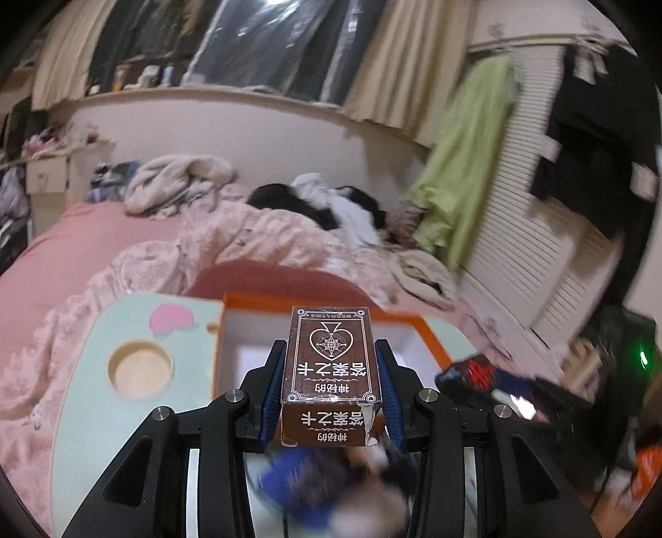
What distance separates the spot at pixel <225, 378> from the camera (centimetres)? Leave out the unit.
22.3
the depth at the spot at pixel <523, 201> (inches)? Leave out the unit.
30.0
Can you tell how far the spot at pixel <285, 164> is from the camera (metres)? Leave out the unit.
1.205
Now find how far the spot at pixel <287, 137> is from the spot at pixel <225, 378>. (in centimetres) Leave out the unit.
124.2
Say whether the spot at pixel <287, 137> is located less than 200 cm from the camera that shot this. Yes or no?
Yes.
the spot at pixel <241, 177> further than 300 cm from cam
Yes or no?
No.
